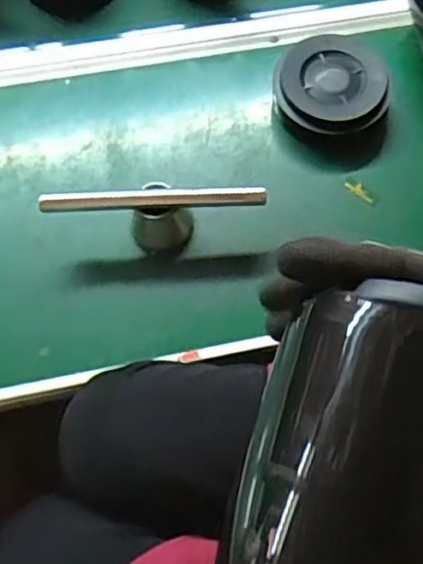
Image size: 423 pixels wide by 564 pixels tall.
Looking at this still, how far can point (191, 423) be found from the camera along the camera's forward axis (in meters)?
0.538

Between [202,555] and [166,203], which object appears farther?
[166,203]

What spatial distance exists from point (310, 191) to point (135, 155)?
0.184 metres

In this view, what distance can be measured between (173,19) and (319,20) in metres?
0.174

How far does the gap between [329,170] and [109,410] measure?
31.5 cm

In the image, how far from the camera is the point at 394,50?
0.667 m

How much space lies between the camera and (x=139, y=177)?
2.091ft

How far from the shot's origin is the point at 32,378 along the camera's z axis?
589 mm

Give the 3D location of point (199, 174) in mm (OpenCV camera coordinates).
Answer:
(-12, -110, 637)

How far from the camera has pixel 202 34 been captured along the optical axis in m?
0.684

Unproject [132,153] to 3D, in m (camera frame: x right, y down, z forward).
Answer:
(-0.081, -0.133, 0.646)

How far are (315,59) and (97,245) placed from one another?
294mm

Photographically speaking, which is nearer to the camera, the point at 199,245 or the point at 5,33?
the point at 199,245

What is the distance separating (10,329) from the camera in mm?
602

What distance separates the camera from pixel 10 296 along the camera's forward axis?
0.610 metres

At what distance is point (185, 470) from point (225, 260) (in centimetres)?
19.6

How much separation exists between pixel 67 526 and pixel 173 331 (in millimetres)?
174

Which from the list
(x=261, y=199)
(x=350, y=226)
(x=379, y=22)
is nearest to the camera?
(x=261, y=199)

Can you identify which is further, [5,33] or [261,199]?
[5,33]

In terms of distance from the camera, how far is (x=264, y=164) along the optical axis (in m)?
0.640

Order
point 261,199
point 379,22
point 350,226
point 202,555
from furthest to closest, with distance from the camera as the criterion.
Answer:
point 379,22 → point 350,226 → point 261,199 → point 202,555

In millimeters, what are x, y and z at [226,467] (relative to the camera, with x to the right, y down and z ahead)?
(13, 142, 517)

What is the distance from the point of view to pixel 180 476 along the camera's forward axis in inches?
20.38
